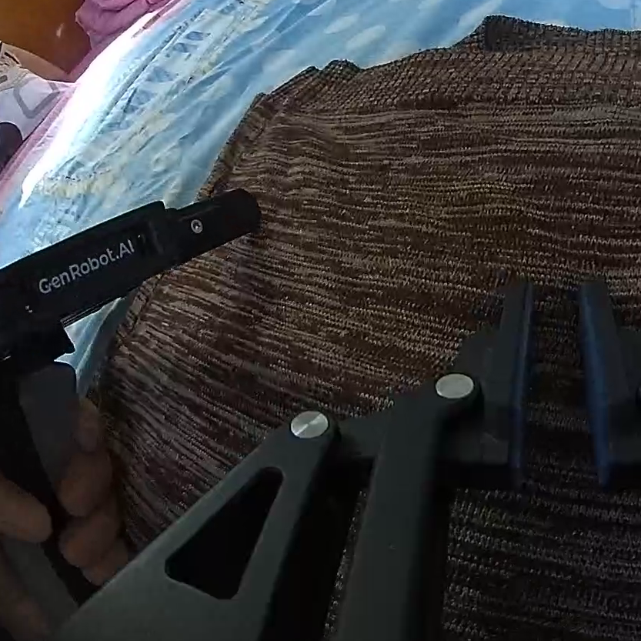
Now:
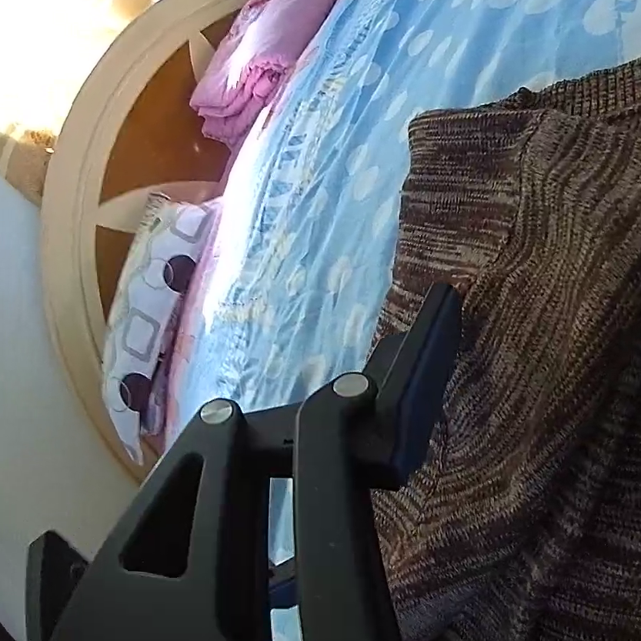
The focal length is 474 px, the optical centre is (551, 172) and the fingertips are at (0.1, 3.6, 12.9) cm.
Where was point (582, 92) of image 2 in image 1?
[597, 39]
